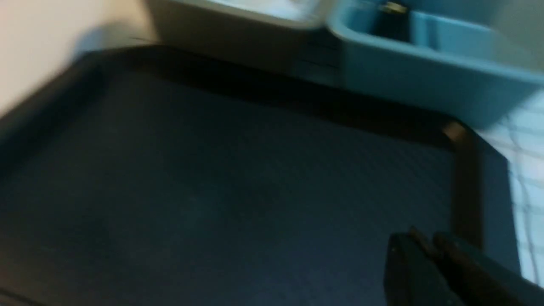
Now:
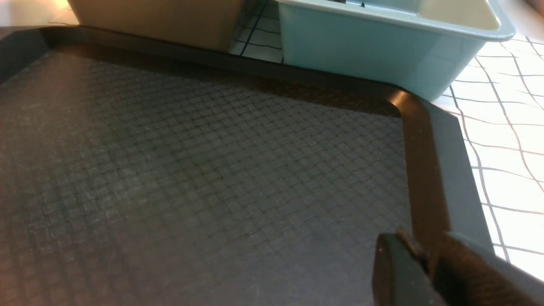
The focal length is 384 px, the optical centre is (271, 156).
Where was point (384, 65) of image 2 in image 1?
[441, 97]
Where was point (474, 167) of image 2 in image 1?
[525, 211]
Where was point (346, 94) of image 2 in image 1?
[400, 123]
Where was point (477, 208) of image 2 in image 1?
[519, 262]
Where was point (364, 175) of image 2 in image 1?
[409, 213]
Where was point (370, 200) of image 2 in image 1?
hidden
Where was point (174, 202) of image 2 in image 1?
[231, 229]
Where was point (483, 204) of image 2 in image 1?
[529, 251]
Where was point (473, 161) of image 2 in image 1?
[525, 204]
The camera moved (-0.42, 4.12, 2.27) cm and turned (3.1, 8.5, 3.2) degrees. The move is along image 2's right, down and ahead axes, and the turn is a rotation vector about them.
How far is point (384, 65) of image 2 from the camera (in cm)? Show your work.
In image 1: (441, 97)
Lens distortion: small
Corrected for the turn = (441, 97) rotated by (-3.1, -8.5, -3.2) degrees = (373, 113)
Disparity in y = 113 - 65 = 48 px
Pixels from centre = 113 - 156 = -43 px
Depth = (focal length · move down - pixels from centre · move ahead) / disparity = (384 · 4.12 - (-43) · 2.27) / 48 = (1582.08 - (-97.61)) / 48 = 1679.69 / 48 = 35.0 cm
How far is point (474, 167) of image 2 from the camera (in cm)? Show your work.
In image 1: (525, 211)
Lens distortion: small
Corrected for the turn = (525, 211) rotated by (-3.1, -8.5, -3.2) degrees = (454, 215)
Disparity in y = 215 - 167 = 48 px
Pixels from centre = 215 - 156 = 59 px
Depth = (focal length · move down - pixels from centre · move ahead) / disparity = (384 · 4.12 - 59 · 2.27) / 48 = (1582.08 - 133.93) / 48 = 1448.15 / 48 = 30.2 cm
